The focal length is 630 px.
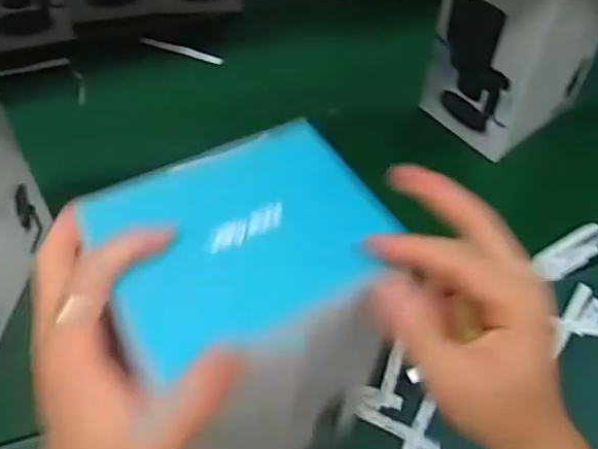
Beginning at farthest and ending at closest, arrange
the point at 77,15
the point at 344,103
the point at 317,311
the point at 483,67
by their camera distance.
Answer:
the point at 77,15 > the point at 344,103 > the point at 483,67 > the point at 317,311

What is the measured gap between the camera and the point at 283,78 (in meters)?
0.75

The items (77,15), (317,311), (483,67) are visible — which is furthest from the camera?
(77,15)

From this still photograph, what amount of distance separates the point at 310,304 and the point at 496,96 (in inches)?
15.98

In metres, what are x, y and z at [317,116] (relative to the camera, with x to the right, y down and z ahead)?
(0.021, -0.128, 0.724)

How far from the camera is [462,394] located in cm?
32.5

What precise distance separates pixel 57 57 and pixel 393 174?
572 mm

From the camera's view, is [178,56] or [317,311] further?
[178,56]

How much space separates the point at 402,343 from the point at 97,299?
148 millimetres

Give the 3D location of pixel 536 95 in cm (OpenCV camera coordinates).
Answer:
(24.6, -13.6, 64.1)

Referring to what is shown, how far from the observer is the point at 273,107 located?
2.430 feet

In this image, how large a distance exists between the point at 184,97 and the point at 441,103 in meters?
0.31

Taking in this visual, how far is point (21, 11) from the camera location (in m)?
0.74

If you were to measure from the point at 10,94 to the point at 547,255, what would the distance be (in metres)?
0.62

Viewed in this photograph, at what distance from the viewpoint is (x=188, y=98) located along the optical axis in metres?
0.76

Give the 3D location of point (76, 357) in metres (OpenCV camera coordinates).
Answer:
(-0.102, 0.059, 0.298)

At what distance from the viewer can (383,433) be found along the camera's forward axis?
517 millimetres

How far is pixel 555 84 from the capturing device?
0.66 meters

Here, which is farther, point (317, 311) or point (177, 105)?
point (177, 105)

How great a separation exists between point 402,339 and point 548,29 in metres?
0.38

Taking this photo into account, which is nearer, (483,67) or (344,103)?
(483,67)

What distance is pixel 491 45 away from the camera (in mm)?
605

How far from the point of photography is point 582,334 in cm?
57.5
